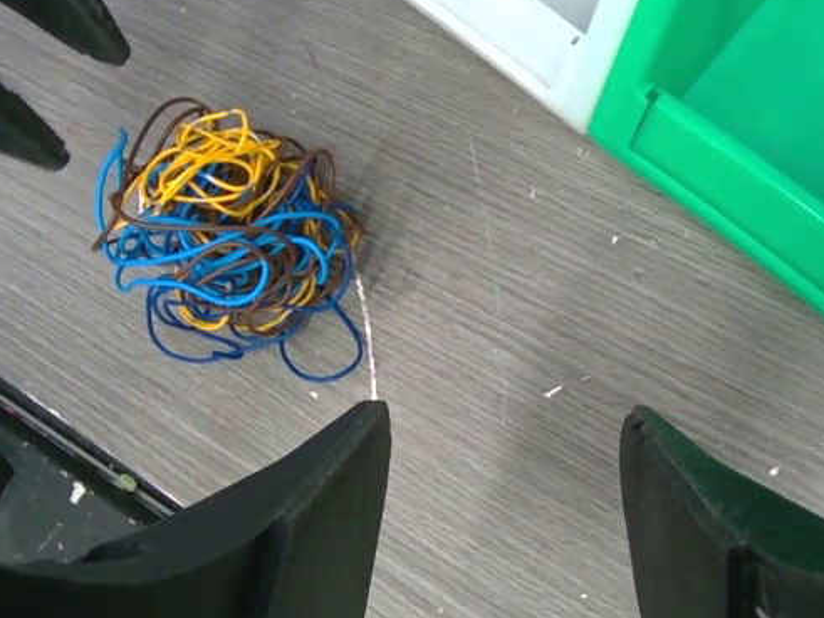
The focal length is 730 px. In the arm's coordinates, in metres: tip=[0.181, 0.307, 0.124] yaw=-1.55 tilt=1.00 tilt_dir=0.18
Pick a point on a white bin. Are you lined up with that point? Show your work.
White bin: at (521, 20)
Spot straight below the gripper: (581, 417)
Error right in the picture ≈ -0.009 m
Error up in the picture ≈ 0.123 m
Picture right, in the arm's axes = (cos(yaw), sin(yaw)) = (cos(-1.55), sin(-1.55)) = (0.021, -1.000)
Picture up, in the arm's axes = (-sin(yaw), cos(yaw)) = (1.000, 0.021)
Move = error right · picture right + error up · picture up = -0.009 · (0.021, -1.000) + 0.123 · (1.000, 0.021) = (0.123, 0.012) m
Target = tip + move = (0.181, 0.307) + (0.123, 0.012) = (0.304, 0.319) m
Distance to move = √(0.123² + 0.012²) = 0.124 m
Lined up (within 0.02 m)? 0.124 ≥ 0.02, so no
